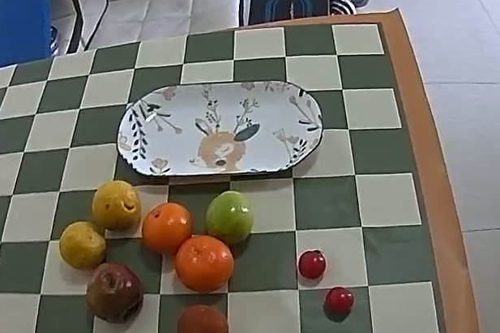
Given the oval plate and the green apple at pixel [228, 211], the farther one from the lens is the oval plate.
